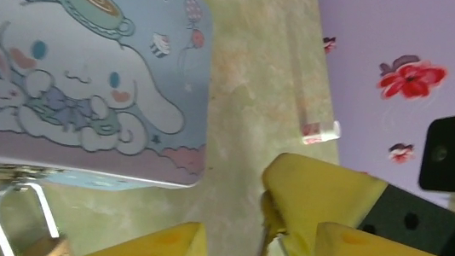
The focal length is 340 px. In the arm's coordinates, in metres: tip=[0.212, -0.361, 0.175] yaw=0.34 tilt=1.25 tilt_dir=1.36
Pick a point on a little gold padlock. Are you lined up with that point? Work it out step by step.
Little gold padlock: pixel (28, 245)
Where the gripper would land if it went straight down: (7, 235)
Error right in the image ≈ 0.012 m
Error up in the image ≈ -0.004 m
Image right, in the arm's axes = (cos(yaw), sin(yaw)) = (cos(0.34), sin(0.34)) = (0.943, 0.333)
Image up, in the arm's axes = (-sin(yaw), cos(yaw)) = (-0.333, 0.943)
Move = error right × image right + error up × image up = 0.012 × (0.943, 0.333) + (-0.004) × (-0.333, 0.943) = (0.013, 0.000) m
New position = tip + move = (0.212, -0.361) + (0.013, 0.000) = (0.225, -0.361) m
Length of the move = √(0.013² + 0.000²) = 0.013 m
Lined up (within 0.02 m)? 0.013 < 0.02, so yes
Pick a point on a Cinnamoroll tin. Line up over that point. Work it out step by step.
Cinnamoroll tin: pixel (95, 71)
Where the gripper would land if it went straight down: (7, 235)
Error right in the image ≈ -0.014 m, ignoring height (the point only appears right of the landing spot because of the viewpoint)
Error up in the image ≈ 0.069 m
Image right, in the arm's axes = (cos(yaw), sin(yaw)) = (cos(0.34), sin(0.34)) = (0.943, 0.333)
Image up, in the arm's axes = (-sin(yaw), cos(yaw)) = (-0.333, 0.943)
Move = error right × image right + error up × image up = -0.014 × (0.943, 0.333) + 0.069 × (-0.333, 0.943) = (-0.036, 0.060) m
New position = tip + move = (0.212, -0.361) + (-0.036, 0.060) = (0.176, -0.301) m
Length of the move = √((-0.036)² + 0.060²) = 0.070 m
Already lined up (within 0.02 m)? 0.070 ≥ 0.02, so no
